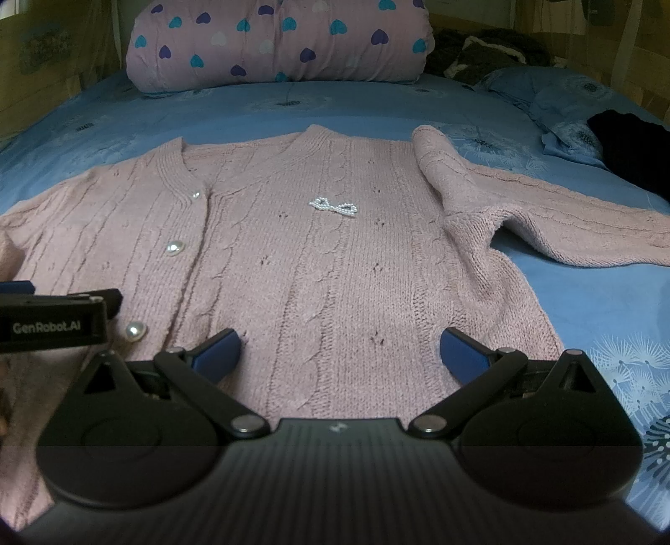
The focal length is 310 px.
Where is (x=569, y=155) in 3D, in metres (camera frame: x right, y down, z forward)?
(0.345, -0.160, 0.357)

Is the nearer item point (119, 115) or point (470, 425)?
point (470, 425)

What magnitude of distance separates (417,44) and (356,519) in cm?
85.2

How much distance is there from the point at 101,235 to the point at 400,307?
25.2 cm

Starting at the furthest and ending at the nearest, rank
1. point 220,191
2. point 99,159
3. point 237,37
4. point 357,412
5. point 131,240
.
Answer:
point 237,37
point 99,159
point 220,191
point 131,240
point 357,412

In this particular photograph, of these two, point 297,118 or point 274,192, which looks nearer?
point 274,192

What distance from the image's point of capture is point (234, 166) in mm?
300

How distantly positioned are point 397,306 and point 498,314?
5.4 centimetres

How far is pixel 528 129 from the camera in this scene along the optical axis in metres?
0.48

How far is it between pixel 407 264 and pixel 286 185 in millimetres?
133

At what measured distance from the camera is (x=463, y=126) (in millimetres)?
437

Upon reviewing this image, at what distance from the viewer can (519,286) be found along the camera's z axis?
0.15 m

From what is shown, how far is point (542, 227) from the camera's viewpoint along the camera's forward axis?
0.21 m

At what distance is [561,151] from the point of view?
1.243ft

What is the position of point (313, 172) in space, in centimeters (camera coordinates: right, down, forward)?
(-2.6, -8.2, 28.0)

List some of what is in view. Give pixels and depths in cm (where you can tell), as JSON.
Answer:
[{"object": "small pearl bow", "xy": [341, 209], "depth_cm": 23.4}, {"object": "dark garment", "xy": [631, 146]}]

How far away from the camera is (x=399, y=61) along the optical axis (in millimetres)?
670

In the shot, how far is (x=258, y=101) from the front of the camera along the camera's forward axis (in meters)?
0.59
